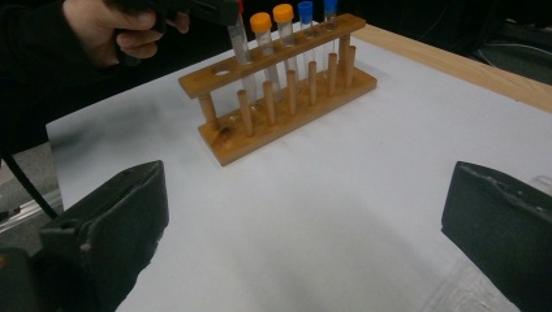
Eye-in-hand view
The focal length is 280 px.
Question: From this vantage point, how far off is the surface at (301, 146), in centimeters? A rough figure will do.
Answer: 33

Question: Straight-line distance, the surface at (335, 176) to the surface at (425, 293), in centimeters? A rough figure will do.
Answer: 13

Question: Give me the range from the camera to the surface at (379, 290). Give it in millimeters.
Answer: 216

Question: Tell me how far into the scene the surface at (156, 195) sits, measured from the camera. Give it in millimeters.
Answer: 79

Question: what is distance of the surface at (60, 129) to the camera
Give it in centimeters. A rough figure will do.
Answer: 40

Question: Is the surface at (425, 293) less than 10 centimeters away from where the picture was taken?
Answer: No.

